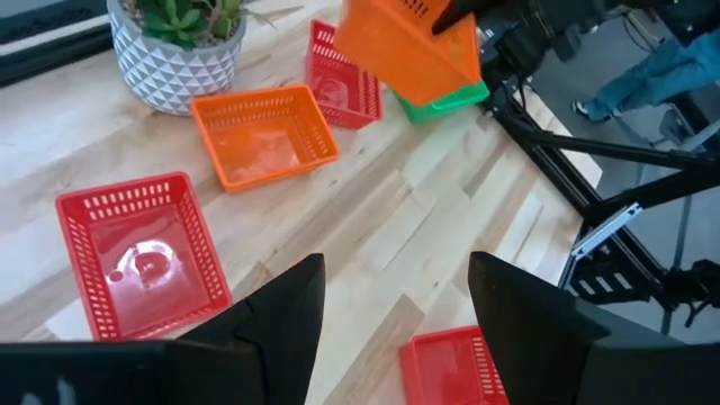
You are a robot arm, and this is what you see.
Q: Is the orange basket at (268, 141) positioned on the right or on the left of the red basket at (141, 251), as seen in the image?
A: right
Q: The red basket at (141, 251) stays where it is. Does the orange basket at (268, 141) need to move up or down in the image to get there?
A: down
